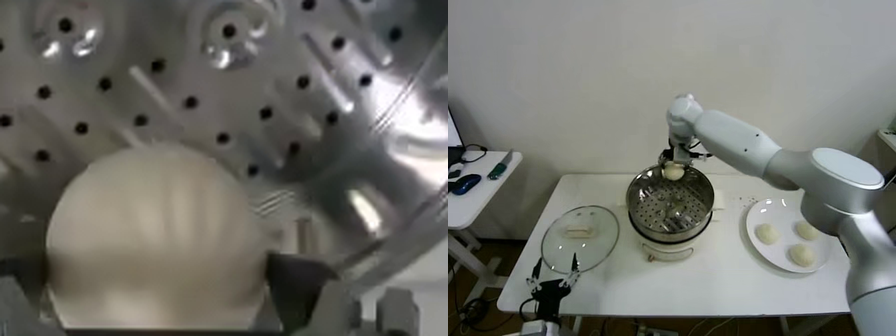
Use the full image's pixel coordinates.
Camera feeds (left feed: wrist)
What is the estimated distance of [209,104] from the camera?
311 mm

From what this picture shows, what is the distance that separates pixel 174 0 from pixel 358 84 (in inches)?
3.79

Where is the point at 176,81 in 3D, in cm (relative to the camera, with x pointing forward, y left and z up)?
(30.2, 2.2, 4.0)

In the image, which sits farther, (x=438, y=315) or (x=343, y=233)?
(x=438, y=315)

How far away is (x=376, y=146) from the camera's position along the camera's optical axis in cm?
31.8

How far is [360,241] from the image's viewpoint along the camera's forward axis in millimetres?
284

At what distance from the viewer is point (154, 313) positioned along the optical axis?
225mm

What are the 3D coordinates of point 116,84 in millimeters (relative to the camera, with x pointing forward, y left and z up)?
(296, 49, 38)

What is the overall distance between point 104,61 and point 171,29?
0.033 metres

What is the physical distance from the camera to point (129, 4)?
280 mm

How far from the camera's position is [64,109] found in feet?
0.973

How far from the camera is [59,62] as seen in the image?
285 mm

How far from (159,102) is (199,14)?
0.045 m

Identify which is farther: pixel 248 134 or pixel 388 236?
pixel 248 134

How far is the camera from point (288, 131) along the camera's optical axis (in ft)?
1.063

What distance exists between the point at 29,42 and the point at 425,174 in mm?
176

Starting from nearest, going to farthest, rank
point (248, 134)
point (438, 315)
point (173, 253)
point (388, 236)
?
point (173, 253) → point (388, 236) → point (248, 134) → point (438, 315)
